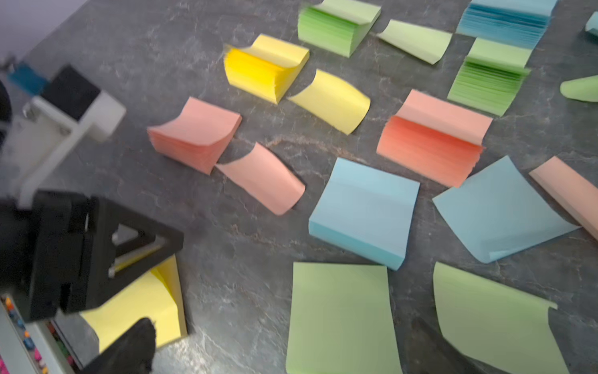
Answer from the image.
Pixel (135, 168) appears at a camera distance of 311 millimeters.
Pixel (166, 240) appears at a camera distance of 223 millimeters.
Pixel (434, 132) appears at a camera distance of 236 millimeters.
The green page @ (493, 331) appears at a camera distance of 210 millimeters.
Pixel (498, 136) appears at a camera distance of 272 millimeters.
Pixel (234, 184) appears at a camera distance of 286 millimeters.
